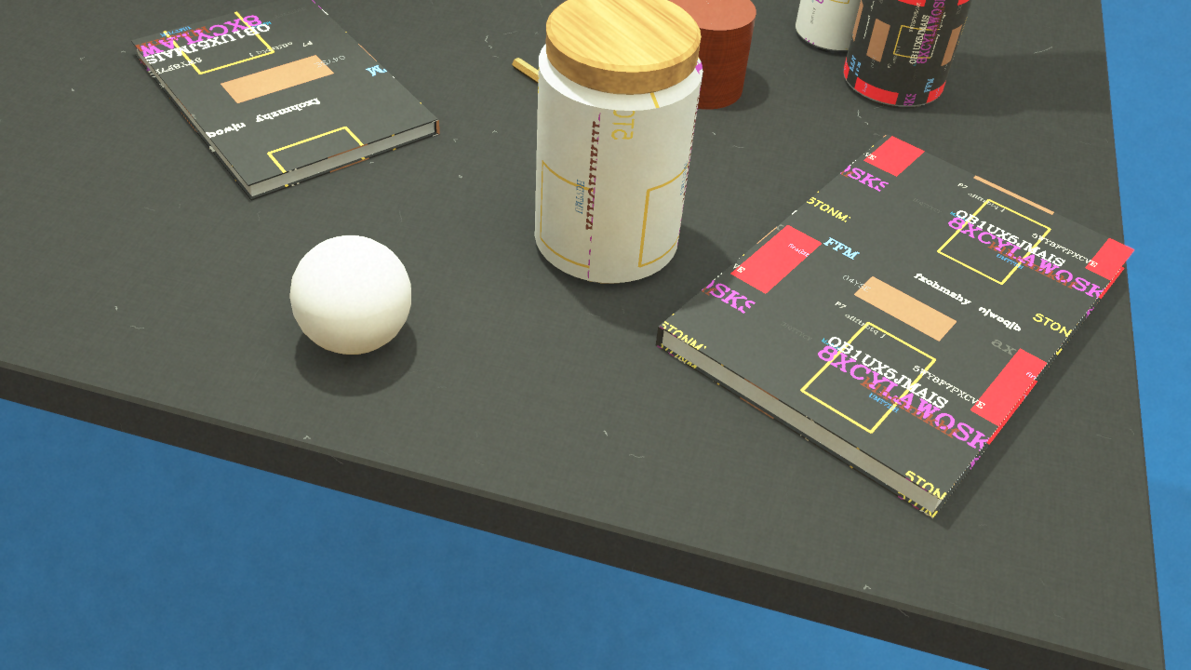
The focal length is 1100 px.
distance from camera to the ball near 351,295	0.493 meters.
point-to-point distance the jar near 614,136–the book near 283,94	0.260 meters.
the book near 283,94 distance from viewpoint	0.665 meters.
